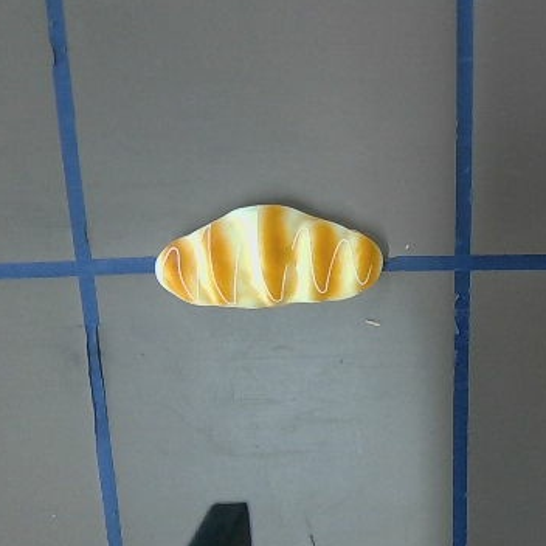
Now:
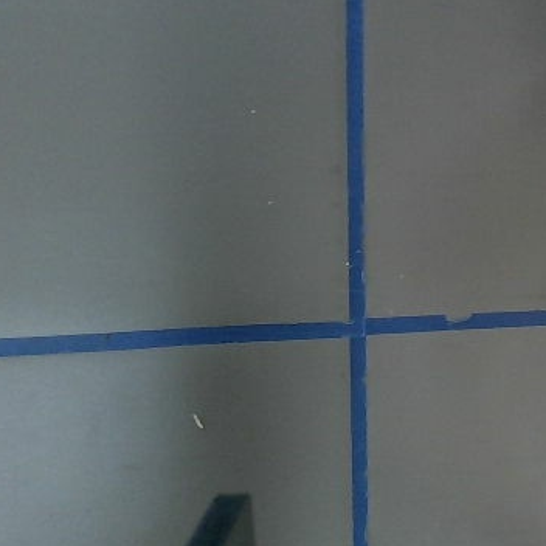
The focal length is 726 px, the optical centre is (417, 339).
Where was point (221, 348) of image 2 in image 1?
out of view
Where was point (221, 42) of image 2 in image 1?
out of view
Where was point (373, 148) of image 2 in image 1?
out of view
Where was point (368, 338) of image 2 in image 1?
out of view
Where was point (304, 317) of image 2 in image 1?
out of view
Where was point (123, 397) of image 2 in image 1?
out of view
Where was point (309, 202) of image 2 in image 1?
out of view
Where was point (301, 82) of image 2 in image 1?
out of view
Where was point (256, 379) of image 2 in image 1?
out of view
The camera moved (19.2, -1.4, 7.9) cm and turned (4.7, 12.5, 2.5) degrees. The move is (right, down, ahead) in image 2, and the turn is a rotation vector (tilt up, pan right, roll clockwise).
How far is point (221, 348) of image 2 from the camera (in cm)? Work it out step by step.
Match in image 1: out of view, so can't triangulate
Depth ≈ 40.6 cm
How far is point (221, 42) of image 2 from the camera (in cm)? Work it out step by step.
Match in image 1: out of view, so can't triangulate
Depth ≈ 38.2 cm
